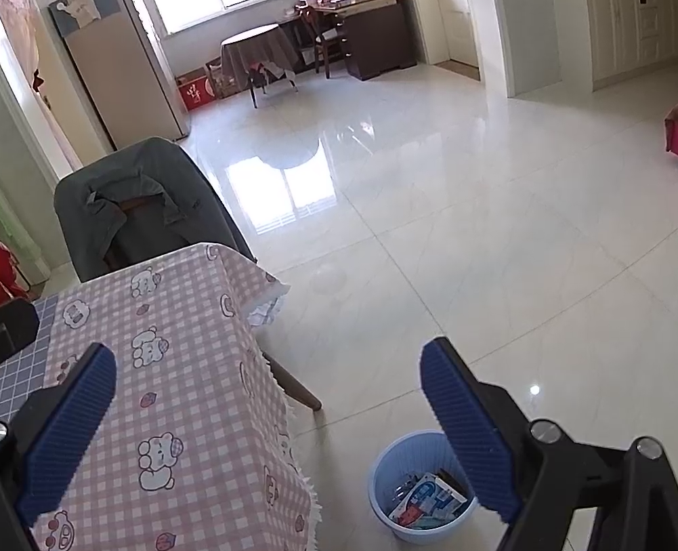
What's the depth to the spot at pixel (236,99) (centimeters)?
Around 425.5cm.
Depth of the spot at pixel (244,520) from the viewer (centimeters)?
37.2cm or so.
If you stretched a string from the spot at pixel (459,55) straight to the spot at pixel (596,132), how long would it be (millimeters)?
~1928mm
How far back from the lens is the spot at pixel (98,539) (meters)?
That's 0.356m.
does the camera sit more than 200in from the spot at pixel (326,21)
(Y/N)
N.
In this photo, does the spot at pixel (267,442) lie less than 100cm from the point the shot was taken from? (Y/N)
Y.
